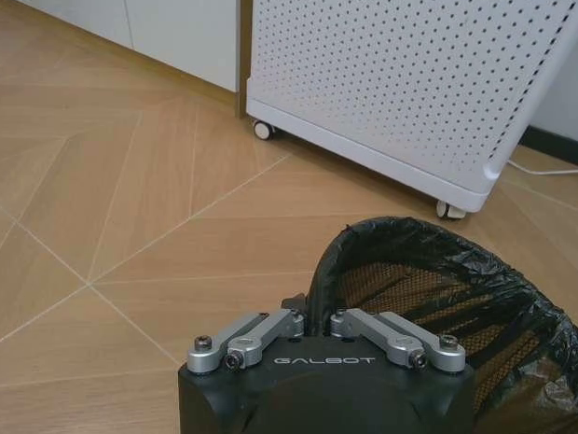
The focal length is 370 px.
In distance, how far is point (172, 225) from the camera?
2.153ft

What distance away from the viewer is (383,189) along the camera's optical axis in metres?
0.807

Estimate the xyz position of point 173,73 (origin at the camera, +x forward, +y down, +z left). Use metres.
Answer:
(1.108, -0.430, 0.345)

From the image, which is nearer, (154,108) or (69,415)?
(69,415)

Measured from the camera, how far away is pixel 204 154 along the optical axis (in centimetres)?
83.8

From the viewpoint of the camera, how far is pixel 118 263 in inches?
22.84

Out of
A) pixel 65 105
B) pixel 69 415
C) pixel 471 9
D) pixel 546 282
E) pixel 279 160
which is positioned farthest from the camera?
pixel 65 105

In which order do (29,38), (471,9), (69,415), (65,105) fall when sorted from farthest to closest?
(29,38) > (65,105) > (471,9) > (69,415)

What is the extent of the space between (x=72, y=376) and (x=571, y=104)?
120.3 cm

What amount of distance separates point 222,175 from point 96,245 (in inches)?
11.26

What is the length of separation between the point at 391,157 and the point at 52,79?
0.973 meters

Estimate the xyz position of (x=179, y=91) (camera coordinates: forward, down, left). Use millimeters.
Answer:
(1069, -364, 317)

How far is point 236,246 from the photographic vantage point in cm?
63.3

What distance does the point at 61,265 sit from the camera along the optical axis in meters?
0.565

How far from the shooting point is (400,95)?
0.647m

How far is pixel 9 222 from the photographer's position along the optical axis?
62.2cm

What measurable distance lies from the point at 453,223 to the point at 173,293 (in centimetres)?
55.4

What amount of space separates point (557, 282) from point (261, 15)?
0.752 metres

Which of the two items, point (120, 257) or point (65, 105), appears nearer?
point (120, 257)

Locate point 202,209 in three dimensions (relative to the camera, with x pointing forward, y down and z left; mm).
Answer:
(697, -14, 162)

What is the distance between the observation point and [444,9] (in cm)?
54.5

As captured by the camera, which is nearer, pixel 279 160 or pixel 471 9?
pixel 471 9

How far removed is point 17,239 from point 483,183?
788 millimetres
